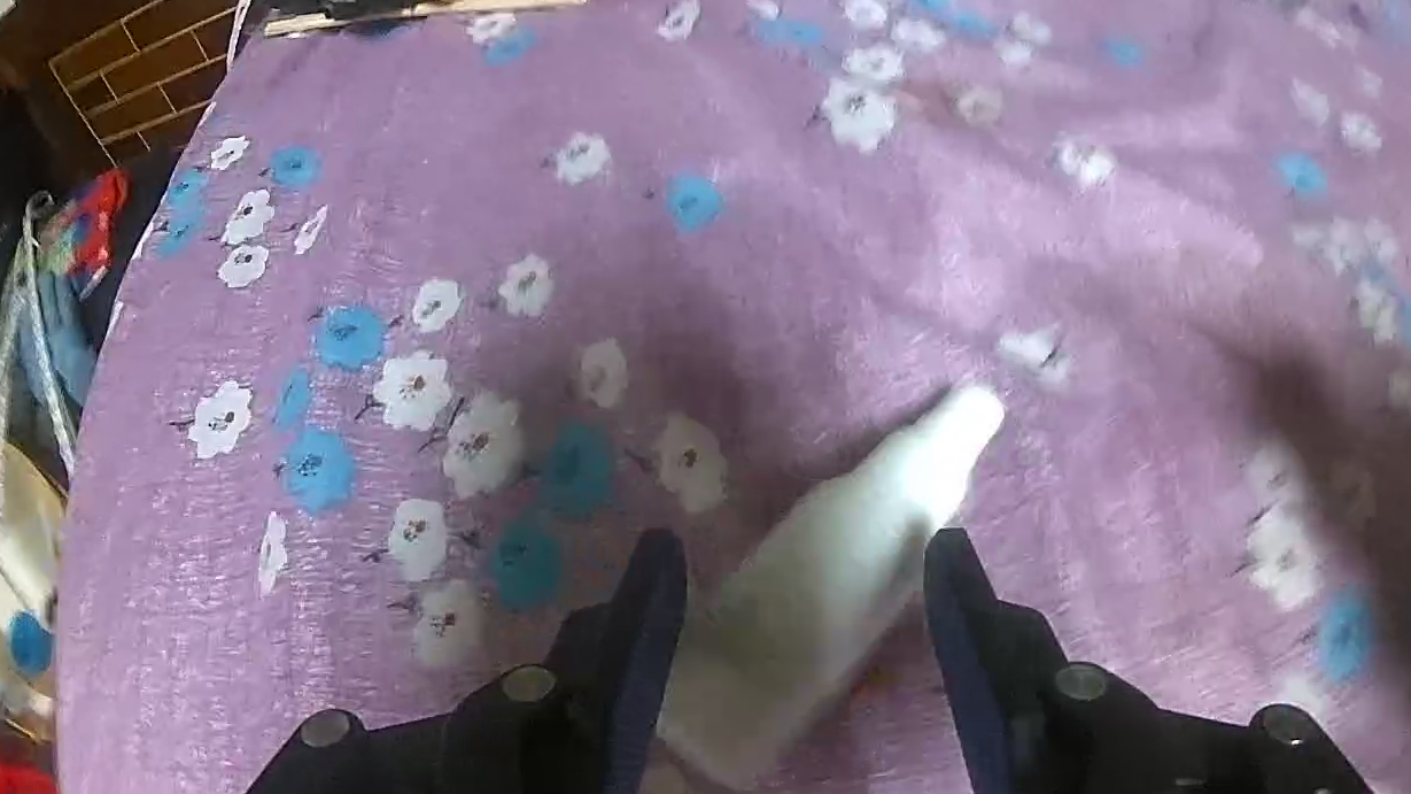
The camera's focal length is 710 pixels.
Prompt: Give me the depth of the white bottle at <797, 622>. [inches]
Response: 5.4

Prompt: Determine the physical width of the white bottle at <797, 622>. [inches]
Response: 1.3

